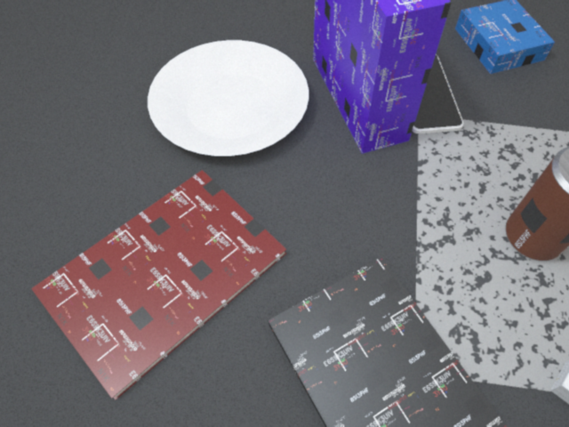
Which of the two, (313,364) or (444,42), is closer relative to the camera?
(313,364)

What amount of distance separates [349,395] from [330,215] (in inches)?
7.75

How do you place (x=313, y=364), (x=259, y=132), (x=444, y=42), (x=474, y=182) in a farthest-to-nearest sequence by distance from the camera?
(x=444, y=42), (x=259, y=132), (x=474, y=182), (x=313, y=364)

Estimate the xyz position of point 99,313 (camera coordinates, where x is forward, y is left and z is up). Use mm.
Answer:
(466, 179, -97)

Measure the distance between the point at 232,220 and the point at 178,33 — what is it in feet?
1.116

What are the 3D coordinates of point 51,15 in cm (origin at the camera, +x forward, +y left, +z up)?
(72.2, 34.6, 29.5)

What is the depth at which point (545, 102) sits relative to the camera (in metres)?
0.610

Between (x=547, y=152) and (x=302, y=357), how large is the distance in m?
0.400

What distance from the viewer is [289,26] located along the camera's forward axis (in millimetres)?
701

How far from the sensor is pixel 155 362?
44.6 centimetres

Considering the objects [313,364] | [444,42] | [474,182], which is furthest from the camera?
[444,42]

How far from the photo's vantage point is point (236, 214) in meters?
0.519

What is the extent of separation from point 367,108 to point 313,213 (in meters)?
0.131

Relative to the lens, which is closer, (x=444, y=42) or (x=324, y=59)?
(x=324, y=59)

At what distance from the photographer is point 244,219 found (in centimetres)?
51.6

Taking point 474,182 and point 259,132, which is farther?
point 259,132

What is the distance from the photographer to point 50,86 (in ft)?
2.112

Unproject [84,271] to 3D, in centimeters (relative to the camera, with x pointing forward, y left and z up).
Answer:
(49.0, 20.3, -5.9)

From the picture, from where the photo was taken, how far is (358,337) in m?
0.439

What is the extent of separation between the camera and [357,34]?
1.574ft

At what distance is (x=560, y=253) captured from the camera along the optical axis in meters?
0.477

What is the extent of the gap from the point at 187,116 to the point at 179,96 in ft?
0.114

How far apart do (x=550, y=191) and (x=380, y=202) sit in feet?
0.596
